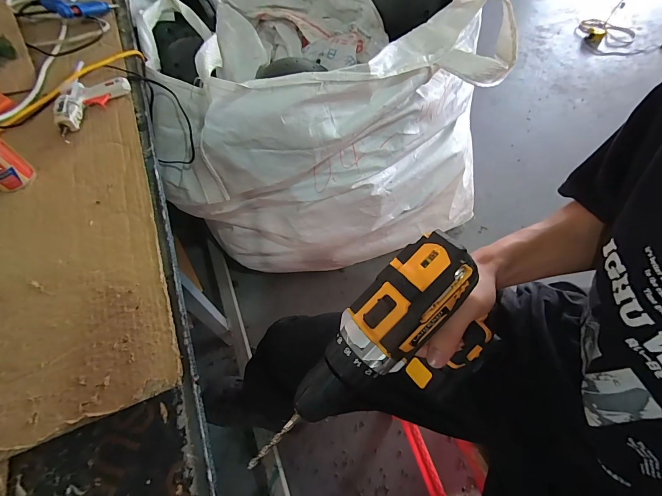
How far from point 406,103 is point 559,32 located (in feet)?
6.46

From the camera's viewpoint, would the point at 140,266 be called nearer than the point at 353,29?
Yes

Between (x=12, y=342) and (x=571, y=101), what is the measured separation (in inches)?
87.48

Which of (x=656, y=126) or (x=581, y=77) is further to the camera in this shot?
(x=581, y=77)

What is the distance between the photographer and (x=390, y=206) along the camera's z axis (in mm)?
905

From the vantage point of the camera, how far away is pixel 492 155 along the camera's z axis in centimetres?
148.6

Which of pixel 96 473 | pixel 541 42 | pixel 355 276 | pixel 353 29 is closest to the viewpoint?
pixel 96 473

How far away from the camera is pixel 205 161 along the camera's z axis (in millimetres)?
714

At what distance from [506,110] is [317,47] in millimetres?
1283

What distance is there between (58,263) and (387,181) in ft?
2.23

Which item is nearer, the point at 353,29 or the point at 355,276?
the point at 353,29

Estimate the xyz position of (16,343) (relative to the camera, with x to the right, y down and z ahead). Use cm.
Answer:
(-36.2, 11.0, 37.9)

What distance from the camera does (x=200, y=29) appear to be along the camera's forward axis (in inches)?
33.18

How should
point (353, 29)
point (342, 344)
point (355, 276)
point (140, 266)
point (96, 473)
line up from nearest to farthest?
point (342, 344) → point (96, 473) → point (140, 266) → point (353, 29) → point (355, 276)

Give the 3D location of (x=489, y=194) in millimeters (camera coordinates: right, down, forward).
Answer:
(658, -221, 1355)

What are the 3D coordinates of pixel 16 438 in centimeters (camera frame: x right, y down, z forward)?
(-31.0, 18.8, 32.3)

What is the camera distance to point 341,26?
882mm

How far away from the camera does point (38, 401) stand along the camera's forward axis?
13.47 inches

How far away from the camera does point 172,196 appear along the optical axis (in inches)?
31.98

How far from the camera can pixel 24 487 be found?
0.31 metres

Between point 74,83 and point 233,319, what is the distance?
685 millimetres

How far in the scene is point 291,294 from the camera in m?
1.17

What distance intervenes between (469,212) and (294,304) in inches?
29.36
